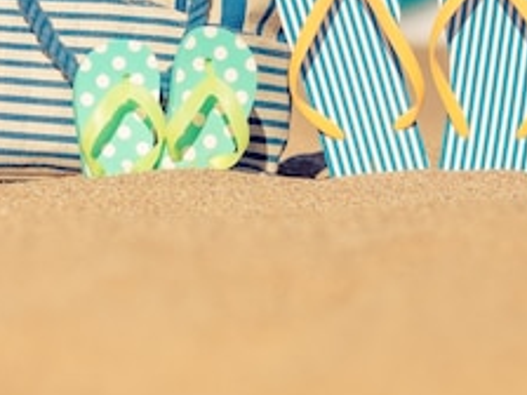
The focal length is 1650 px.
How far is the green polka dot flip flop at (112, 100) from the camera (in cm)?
444.1
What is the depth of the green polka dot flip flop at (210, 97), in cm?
446.9
